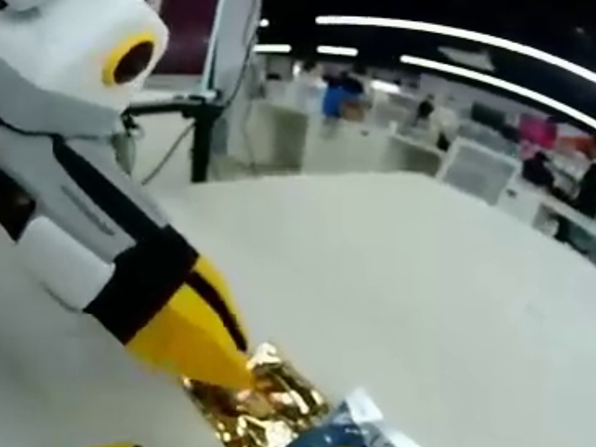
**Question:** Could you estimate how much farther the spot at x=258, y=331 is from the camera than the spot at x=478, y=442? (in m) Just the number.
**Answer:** 0.061

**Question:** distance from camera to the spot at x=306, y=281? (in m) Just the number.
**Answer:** 0.288

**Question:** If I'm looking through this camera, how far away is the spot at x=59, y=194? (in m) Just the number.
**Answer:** 0.092

